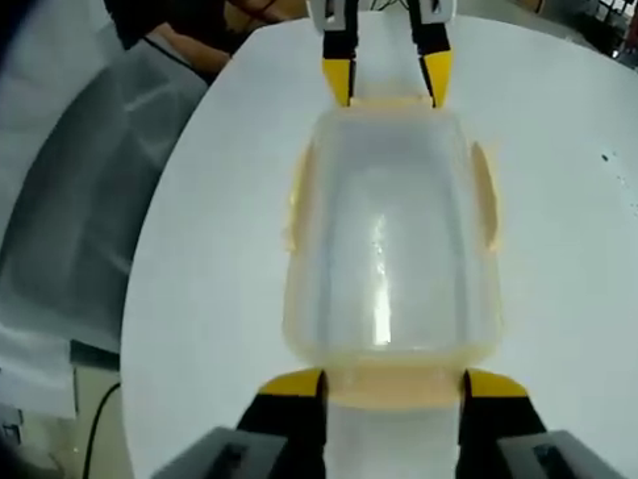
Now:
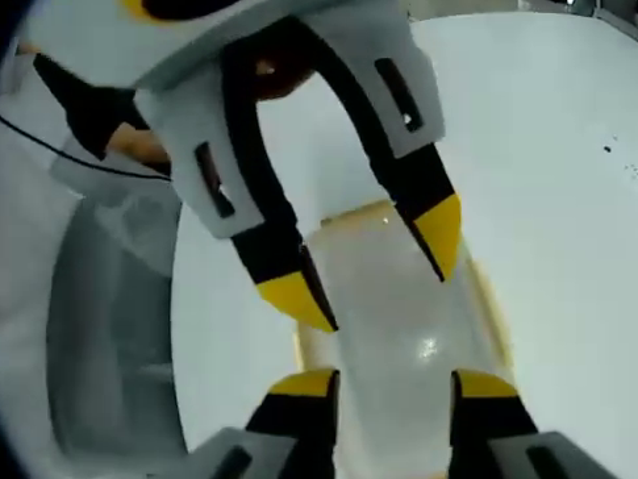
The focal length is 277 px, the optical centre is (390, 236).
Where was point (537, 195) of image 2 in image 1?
[533, 166]
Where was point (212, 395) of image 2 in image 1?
[170, 266]
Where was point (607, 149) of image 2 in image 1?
[604, 157]
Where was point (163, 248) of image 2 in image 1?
[170, 131]
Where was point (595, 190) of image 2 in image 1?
[586, 182]
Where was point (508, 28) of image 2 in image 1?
[546, 46]
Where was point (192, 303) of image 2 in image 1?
[184, 178]
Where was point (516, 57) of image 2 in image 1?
[545, 68]
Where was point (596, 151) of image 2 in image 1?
[594, 157]
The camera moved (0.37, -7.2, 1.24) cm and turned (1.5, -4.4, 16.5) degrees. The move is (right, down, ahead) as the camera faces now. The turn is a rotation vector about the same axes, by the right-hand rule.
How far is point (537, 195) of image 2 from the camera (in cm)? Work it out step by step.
In image 1: (533, 166)
Lens distortion: too large to triangulate
Depth by eye ≈ 24.1 cm
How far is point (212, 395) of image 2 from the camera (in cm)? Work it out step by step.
In image 1: (170, 266)
Lens distortion: too large to triangulate
Depth by eye ≈ 20.6 cm
